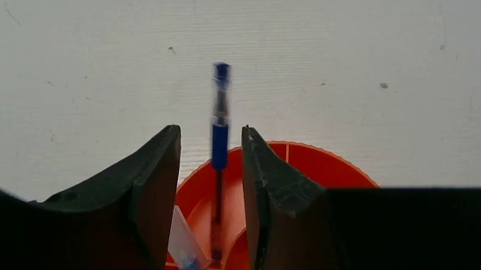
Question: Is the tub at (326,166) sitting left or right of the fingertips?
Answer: right

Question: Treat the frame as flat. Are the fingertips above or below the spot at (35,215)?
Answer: above

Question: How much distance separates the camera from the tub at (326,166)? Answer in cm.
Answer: 21 centimeters

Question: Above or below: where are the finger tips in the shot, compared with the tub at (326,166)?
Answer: above

